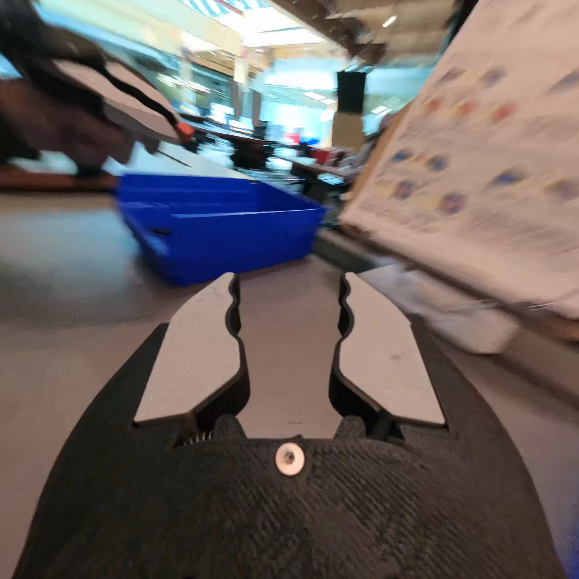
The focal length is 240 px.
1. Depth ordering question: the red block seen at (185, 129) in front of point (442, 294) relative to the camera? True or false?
True
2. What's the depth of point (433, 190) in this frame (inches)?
About 12.8in
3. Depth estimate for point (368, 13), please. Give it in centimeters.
About 494.6cm
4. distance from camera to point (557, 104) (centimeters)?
About 27.6cm
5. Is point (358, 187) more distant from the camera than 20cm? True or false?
True
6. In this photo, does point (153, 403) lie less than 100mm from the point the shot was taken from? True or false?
True
